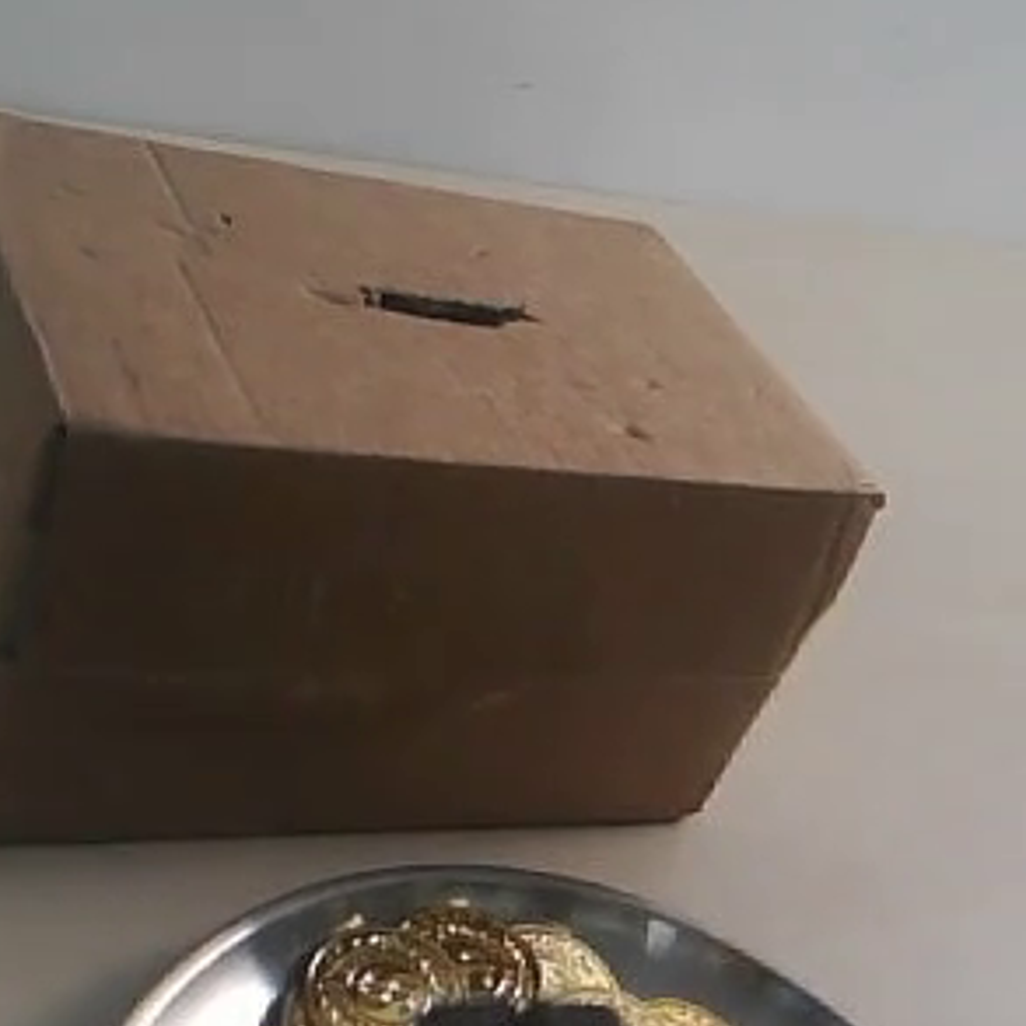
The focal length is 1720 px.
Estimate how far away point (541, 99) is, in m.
0.78
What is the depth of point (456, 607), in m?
0.37
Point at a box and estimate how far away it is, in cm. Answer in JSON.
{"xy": [355, 537], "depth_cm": 34.2}
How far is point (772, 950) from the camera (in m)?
0.43
